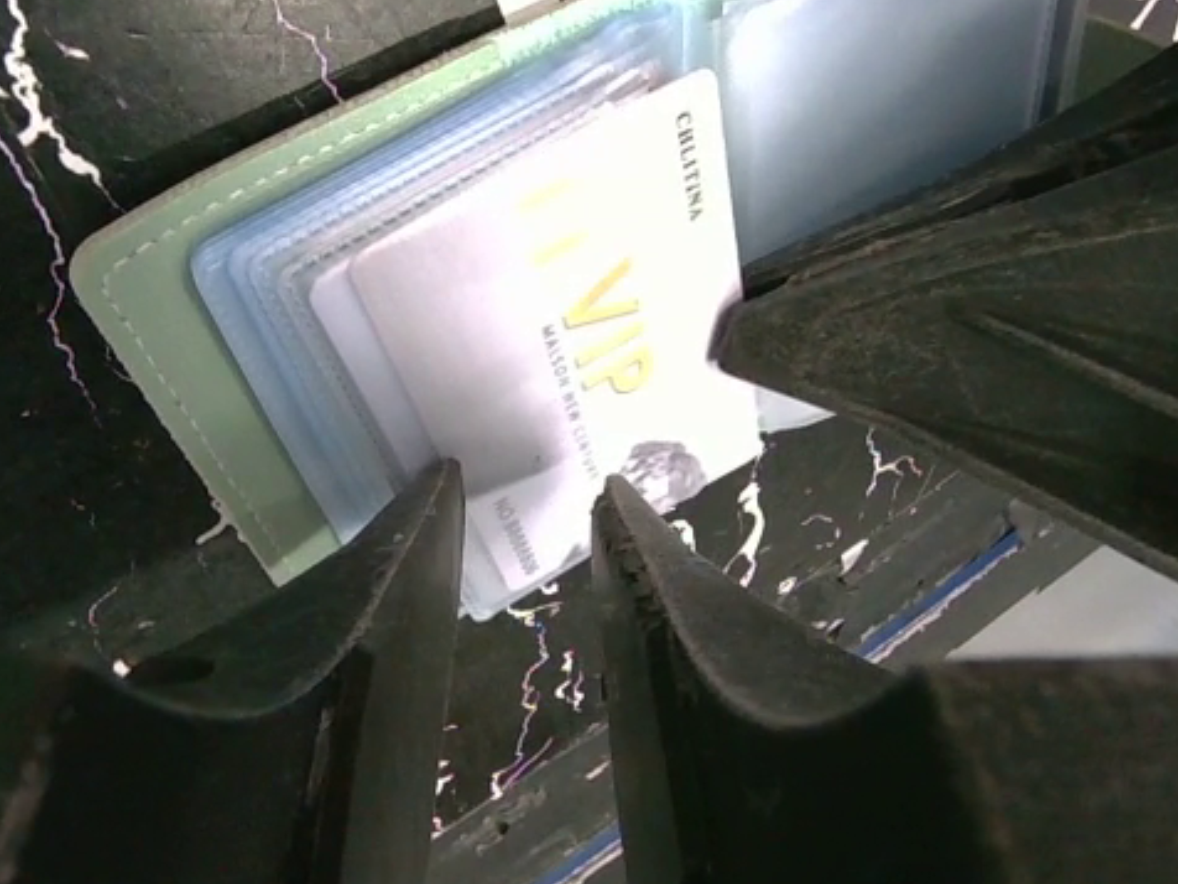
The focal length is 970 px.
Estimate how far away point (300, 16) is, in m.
0.112
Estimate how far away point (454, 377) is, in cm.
13.6
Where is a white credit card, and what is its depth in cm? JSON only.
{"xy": [540, 308], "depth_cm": 13.7}
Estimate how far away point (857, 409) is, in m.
0.150
